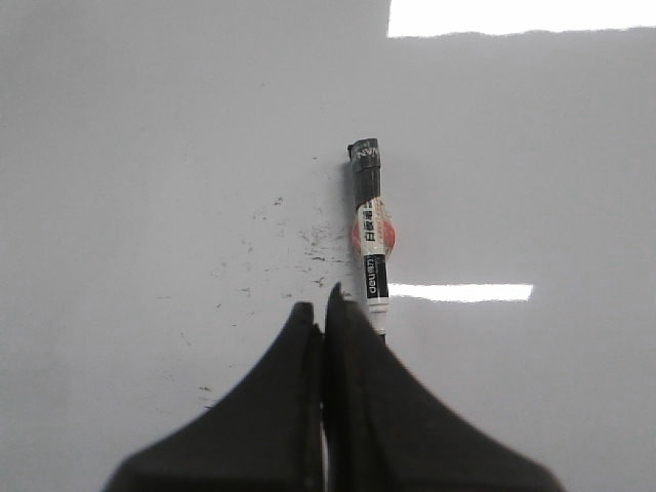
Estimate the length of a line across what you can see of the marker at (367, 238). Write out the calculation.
True size ≈ 2.6 cm
Edges: (353, 240), (392, 237)
Size in pixels = √((392 - 353)² + (240 - 237)²) = 39 px
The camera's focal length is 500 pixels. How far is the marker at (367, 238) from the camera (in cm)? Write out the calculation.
Distance = focal length · true size / size in pixels = 500 · 2.6 / 39 = 33.3 cm
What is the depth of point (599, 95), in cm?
36.3
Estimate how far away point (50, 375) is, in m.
0.329
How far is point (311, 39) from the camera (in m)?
0.378
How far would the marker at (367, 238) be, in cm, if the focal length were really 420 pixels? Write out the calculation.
Distance = focal length · true size / size in pixels = 420 · 2.6 / 39 = 28.0 cm
